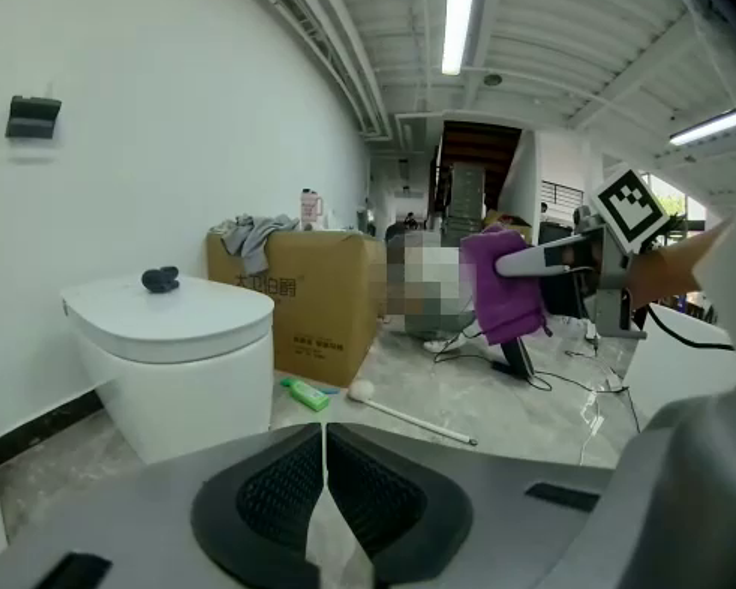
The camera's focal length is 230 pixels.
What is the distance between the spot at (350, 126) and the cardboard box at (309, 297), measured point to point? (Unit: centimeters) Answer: roughly 314 centimeters
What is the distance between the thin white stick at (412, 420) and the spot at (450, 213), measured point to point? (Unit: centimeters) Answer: roughly 323 centimeters
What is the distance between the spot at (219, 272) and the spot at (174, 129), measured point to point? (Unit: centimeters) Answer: roughly 73 centimeters
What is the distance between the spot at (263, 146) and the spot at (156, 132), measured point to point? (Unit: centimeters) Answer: roughly 79 centimeters
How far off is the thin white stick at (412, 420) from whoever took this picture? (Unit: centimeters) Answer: roughly 77 centimeters
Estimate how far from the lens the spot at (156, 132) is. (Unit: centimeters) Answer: roughly 60 centimeters
